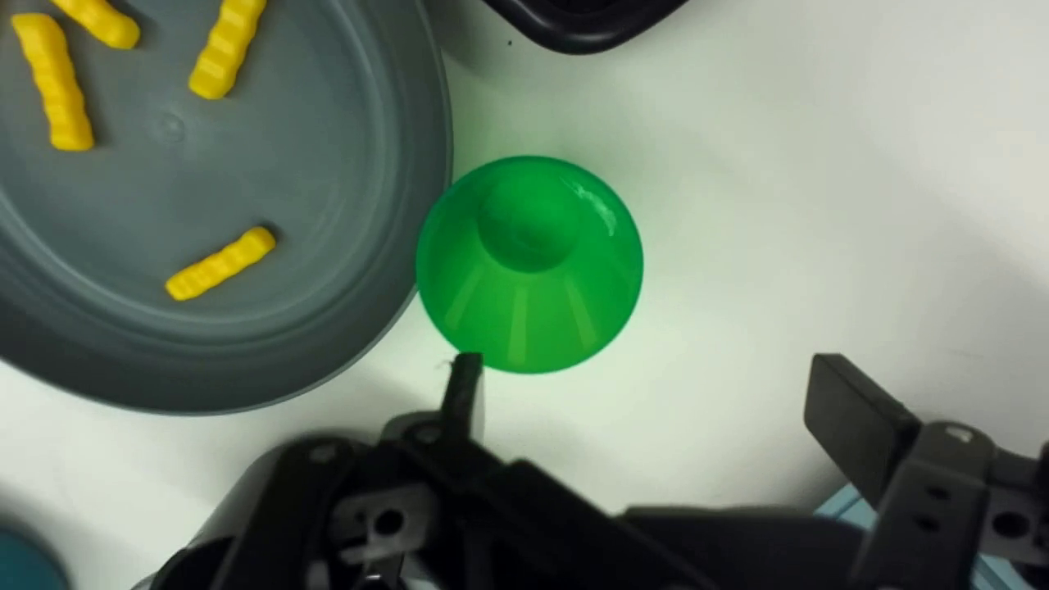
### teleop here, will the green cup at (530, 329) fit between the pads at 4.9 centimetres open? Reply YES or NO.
NO

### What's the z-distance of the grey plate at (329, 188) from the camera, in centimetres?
Around 27.0 centimetres

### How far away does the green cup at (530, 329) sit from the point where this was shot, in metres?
Around 0.231 metres

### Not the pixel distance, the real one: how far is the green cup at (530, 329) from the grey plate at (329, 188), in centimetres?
Around 11.6 centimetres

